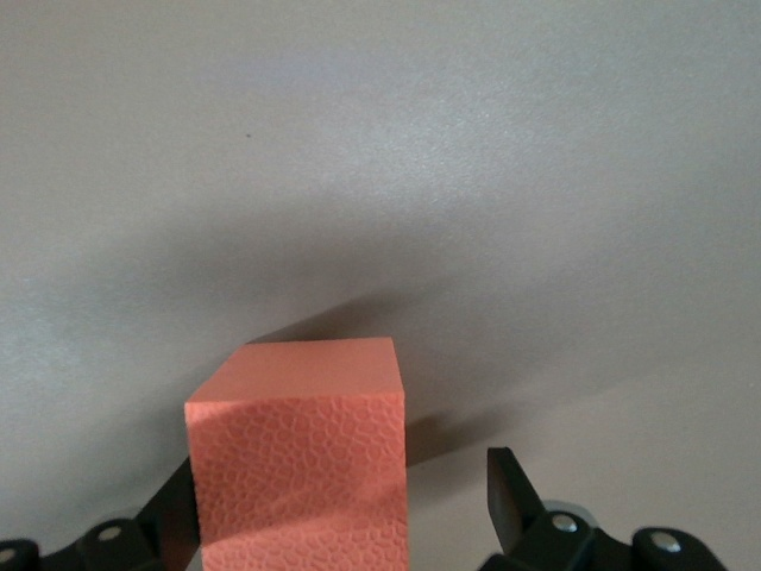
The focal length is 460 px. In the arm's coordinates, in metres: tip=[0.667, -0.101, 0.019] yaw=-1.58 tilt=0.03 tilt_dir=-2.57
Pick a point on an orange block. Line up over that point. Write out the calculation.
Orange block: at (303, 459)
Where the gripper would land: (352, 454)
Gap right in the image: about -0.011 m
Gap up in the image: about 0.019 m
Image right, in the arm's axes = (cos(yaw), sin(yaw)) = (cos(-1.58), sin(-1.58)) = (-0.009, -1.000)
Image up, in the arm's axes = (-sin(yaw), cos(yaw)) = (1.000, -0.009)
Move = gap right * image right + gap up * image up = -0.011 * (-0.009, -1.000) + 0.019 * (1.000, -0.009) = (0.019, 0.011) m
Target = tip + move = (0.667, -0.101) + (0.019, 0.011) = (0.686, -0.090) m
Distance to move = sqrt(0.019^2 + 0.011^2) = 0.022 m
Lined up before the move (within 0.02 m)? 0.022 >= 0.02, so no
